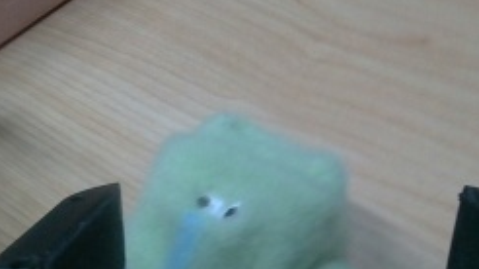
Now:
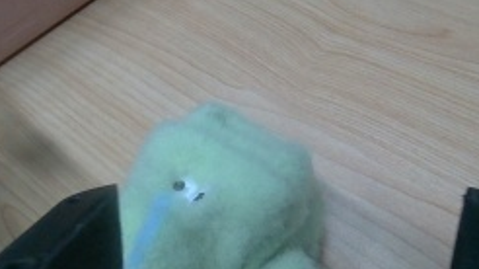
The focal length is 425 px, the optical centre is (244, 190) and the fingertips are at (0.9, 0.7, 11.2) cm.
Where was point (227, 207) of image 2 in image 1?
[267, 222]
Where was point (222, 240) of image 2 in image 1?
[263, 257]
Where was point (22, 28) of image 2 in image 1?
out of view
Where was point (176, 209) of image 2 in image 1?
[208, 228]
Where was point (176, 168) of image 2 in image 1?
[199, 183]
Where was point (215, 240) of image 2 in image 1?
[254, 258]
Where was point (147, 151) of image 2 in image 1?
[162, 166]
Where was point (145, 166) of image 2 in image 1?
[163, 183]
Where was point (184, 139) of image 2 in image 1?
[203, 152]
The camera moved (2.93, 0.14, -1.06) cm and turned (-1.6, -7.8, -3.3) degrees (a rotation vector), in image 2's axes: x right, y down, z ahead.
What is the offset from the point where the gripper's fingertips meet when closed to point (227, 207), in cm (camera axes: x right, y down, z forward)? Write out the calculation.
Match in image 1: (267, 222)
Lens distortion: small
Without the rotation = (267, 222) rotated by (1.6, 7.8, 3.3) degrees = (324, 213)
Parallax in x = 324 - 227 = 97 px
Pixels from centre = 324 - 244 = 80 px
Depth = (focal length × move right - pixels from centre × move ahead) / parallax = (425 × 2.93 - 80 × (-1.06)) / 97 = (1245.25 - (-84.8)) / 97 = 1330.05 / 97 = 13.7 cm
Right of the camera = (x - centre x) × depth / focal length = (227 - 244) × 13.7 / 425 = -0.5 cm
Down from the camera = (y - centre y) × depth / focal length = (207 - 190) × 13.7 / 425 = 0.5 cm
Offset = (right, down, depth) - fingertips = (-0.5, 0.5, 13.7) - (0.9, 0.7, 11.2) = (-1.4, -0.2, 2.5) cm
If I closed now, would that point be between the fingertips? no
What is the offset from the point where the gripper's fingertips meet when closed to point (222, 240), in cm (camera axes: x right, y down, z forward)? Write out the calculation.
Match in image 1: (263, 257)
Lens distortion: small
Without the rotation = (263, 257) rotated by (1.6, 7.8, 3.3) degrees = (318, 248)
Parallax in x = 318 - 222 = 96 px
Pixels from centre = 318 - 244 = 74 px
Depth = (focal length × move right - pixels from centre × move ahead) / parallax = (425 × 2.93 - 74 × (-1.06)) / 96 = (1245.25 - (-78.44)) / 96 = 1323.69 / 96 = 13.8 cm
Right of the camera = (x - centre x) × depth / focal length = (222 - 244) × 13.8 / 425 = -0.7 cm
Down from the camera = (y - centre y) × depth / focal length = (240 - 190) × 13.8 / 425 = 1.6 cm
Offset = (right, down, depth) - fingertips = (-0.7, 1.6, 13.8) - (0.9, 0.7, 11.2) = (-1.6, 0.9, 2.6) cm
If I closed now, would that point be between the fingertips? no
